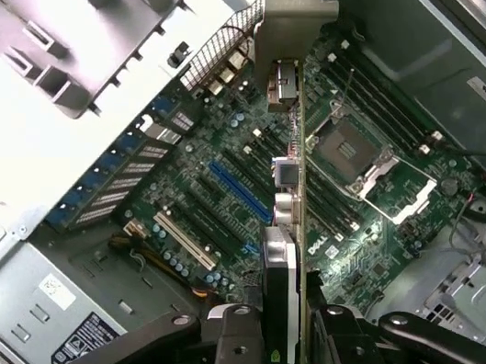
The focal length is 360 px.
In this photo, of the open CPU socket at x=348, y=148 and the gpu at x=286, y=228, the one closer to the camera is the gpu.
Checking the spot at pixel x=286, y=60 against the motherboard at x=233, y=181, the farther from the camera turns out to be the motherboard at x=233, y=181.
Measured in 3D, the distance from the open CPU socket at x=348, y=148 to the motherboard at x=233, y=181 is 13.4 centimeters.
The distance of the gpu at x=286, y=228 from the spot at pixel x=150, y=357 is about 7.2 centimeters.
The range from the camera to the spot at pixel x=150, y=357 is 9.0 centimeters.
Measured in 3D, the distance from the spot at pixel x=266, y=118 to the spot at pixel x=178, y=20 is 15.6 centimeters.
